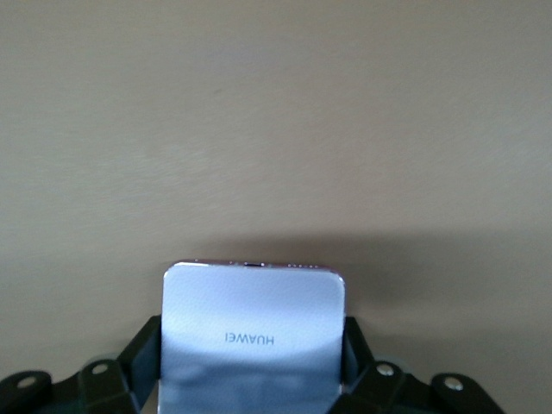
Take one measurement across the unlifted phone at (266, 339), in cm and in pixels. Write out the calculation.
Physical size: about 7.2 cm
Endpoints: (162, 336), (342, 342)
Size in the image = sqrt((342 - 162)^2 + (342 - 336)^2) = 180 px
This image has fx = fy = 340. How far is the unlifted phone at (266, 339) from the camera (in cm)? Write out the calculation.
Depth = focal length * physical size / size in the image = 340 * 7.2 / 180 = 13.6 cm
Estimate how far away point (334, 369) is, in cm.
13.1
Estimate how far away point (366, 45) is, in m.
0.155
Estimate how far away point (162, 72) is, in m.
0.156
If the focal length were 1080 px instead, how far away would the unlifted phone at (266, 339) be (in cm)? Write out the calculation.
Depth = focal length * physical size / size in the image = 1080 * 7.2 / 180 = 43.2 cm
